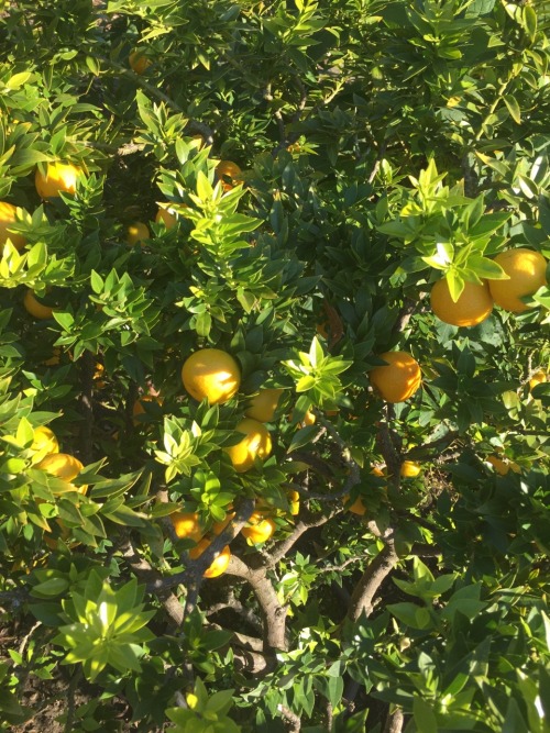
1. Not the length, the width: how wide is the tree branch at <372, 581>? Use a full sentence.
The estimated width of the tree branch at <372, 581> is 3 cm.
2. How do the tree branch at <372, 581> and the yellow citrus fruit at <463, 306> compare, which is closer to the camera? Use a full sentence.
Of the tree branch at <372, 581> and the yellow citrus fruit at <463, 306>, nearest the camera position is the yellow citrus fruit.
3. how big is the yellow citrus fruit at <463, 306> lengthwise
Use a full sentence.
Judging from the image, the yellow citrus fruit at <463, 306> is about 7 cm long.
